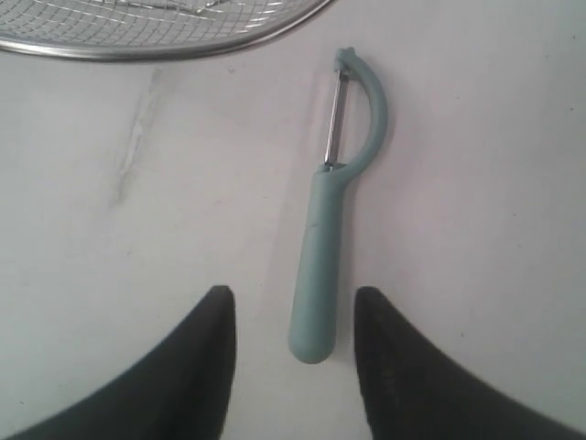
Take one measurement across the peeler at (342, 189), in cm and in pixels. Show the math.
Physical size ≈ 15.7 cm
Edge pixels: (309, 363), (366, 64)
Size in pixels = √((366 - 309)² + (363 - 64)²) = 304 px
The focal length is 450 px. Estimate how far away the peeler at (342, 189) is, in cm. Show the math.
Distance = focal length × physical size / size in pixels = 450 × 15.7 / 304 = 23.2 cm
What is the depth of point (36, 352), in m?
0.246
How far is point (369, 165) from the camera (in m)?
0.246
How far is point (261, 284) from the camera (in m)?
0.247
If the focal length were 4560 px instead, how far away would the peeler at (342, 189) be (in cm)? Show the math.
Distance = focal length × physical size / size in pixels = 4560 × 15.7 / 304 = 235.5 cm
